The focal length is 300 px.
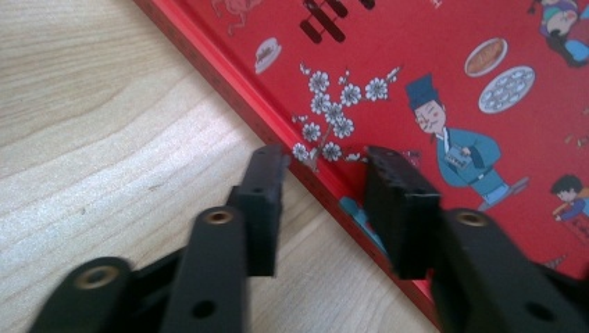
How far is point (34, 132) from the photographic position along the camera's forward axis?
0.288 ft

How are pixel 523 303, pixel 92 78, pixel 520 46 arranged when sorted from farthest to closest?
pixel 92 78 → pixel 520 46 → pixel 523 303

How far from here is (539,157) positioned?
0.081 metres

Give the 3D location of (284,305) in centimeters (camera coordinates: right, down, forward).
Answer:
(-0.3, 4.7, 10.0)

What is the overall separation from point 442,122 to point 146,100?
0.095 m

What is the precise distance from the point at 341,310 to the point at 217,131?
0.258ft

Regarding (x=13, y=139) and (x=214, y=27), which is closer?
(x=13, y=139)

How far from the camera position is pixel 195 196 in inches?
3.94

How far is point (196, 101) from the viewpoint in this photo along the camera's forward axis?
111mm

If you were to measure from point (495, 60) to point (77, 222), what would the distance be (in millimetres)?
122

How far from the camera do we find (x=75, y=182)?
0.088m

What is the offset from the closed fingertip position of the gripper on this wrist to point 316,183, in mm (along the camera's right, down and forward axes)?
(-2, 5, 0)

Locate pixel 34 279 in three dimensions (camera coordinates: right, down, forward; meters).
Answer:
(-0.068, 0.029, 0.078)

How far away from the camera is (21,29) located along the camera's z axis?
0.312ft

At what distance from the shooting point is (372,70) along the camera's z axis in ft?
0.288

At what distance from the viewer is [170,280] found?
65mm

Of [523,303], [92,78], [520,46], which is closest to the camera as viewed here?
[523,303]

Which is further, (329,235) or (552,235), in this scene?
(329,235)

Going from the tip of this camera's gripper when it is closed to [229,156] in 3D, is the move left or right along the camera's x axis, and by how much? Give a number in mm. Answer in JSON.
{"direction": "left", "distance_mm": 33}

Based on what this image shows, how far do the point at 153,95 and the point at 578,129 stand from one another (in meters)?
0.126

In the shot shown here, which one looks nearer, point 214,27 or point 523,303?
point 523,303

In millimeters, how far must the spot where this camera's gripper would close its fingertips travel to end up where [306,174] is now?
6

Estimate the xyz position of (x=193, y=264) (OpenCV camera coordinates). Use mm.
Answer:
(-19, 18, 55)

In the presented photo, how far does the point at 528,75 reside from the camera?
0.076m

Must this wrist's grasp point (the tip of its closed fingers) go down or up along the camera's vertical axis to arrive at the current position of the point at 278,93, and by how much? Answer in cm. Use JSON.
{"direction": "up", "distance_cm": 2.9}

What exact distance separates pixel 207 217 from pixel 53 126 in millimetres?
62

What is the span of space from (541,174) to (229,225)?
0.277ft
